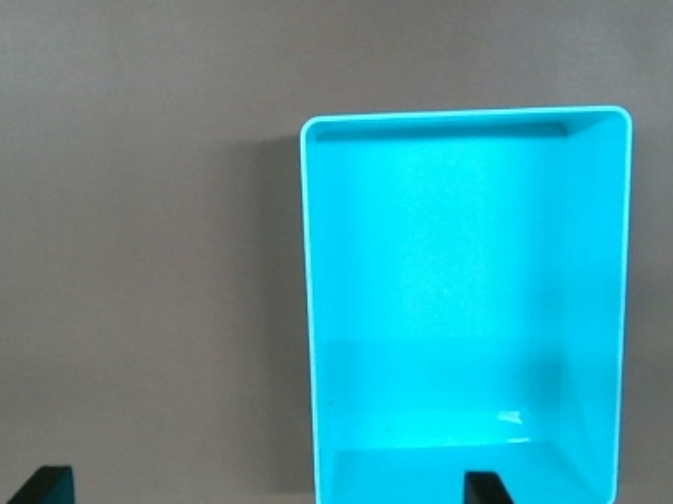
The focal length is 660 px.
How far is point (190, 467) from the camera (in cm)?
63.0
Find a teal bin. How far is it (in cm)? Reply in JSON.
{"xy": [463, 231], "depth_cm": 59.1}
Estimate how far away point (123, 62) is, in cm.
56.4
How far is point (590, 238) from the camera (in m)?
0.54
